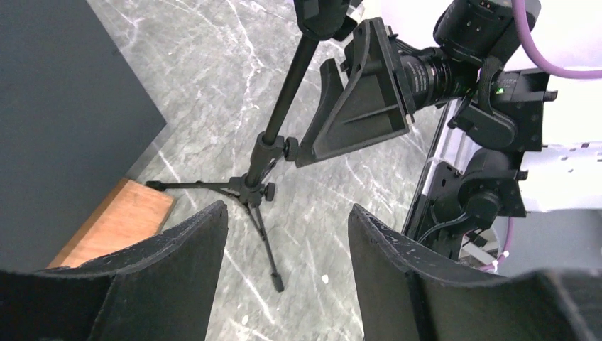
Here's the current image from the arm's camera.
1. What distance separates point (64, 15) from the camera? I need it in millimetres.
244 mm.
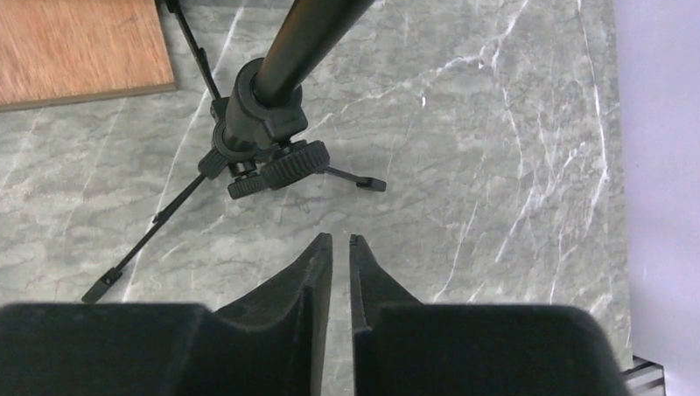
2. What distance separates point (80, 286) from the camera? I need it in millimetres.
220 mm.
